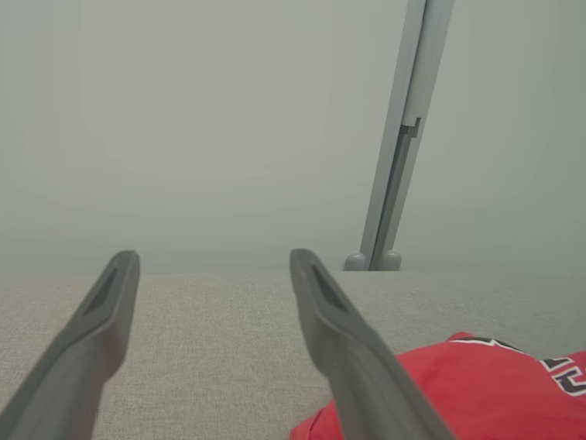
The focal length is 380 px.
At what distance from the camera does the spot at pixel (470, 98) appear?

0.732 meters

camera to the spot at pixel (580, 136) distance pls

0.813 meters

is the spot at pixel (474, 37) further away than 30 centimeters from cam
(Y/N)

Y

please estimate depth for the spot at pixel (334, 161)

0.706 meters

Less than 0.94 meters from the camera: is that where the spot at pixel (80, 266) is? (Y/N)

Y

